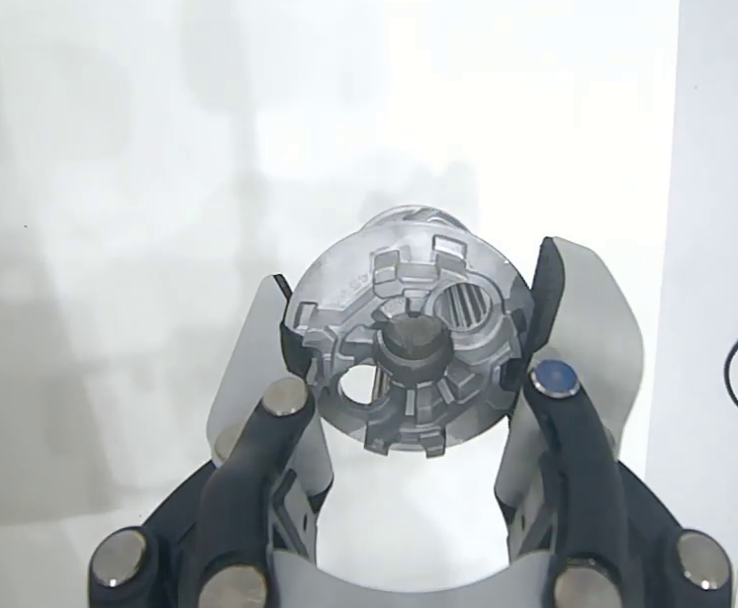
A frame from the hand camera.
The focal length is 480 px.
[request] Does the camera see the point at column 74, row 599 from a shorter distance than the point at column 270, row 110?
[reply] No
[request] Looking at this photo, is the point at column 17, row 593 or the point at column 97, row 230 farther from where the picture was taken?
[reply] The point at column 17, row 593
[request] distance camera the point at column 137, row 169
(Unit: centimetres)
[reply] 18.5 centimeters
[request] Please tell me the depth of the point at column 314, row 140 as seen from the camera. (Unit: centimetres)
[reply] 17.6 centimeters
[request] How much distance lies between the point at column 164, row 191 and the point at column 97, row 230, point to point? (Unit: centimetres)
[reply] 3.1 centimeters
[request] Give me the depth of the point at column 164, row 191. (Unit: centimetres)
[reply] 18.7 centimeters
